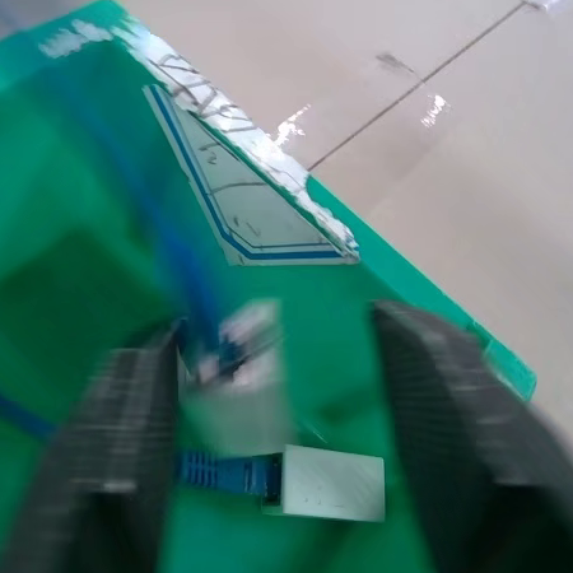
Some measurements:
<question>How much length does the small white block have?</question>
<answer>3.2 cm</answer>
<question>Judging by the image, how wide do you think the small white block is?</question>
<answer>2.0 cm</answer>
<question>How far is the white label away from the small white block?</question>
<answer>9.2 cm</answer>
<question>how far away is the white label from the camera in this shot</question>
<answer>14.2 cm</answer>
